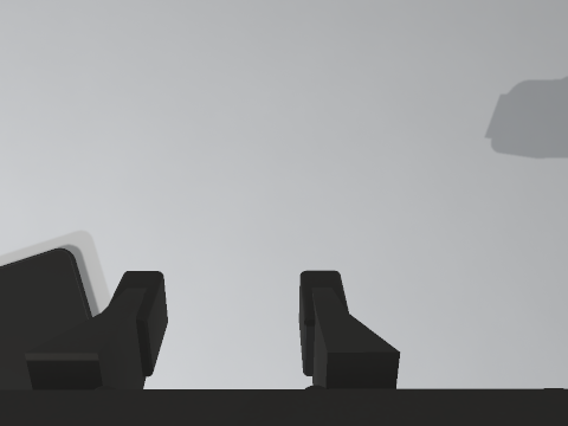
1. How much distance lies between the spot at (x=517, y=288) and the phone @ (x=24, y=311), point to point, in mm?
344 mm
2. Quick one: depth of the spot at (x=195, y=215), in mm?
389 mm
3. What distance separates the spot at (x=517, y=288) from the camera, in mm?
402 mm
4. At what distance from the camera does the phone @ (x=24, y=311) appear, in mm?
353 mm
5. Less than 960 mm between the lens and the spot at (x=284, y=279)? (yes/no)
yes
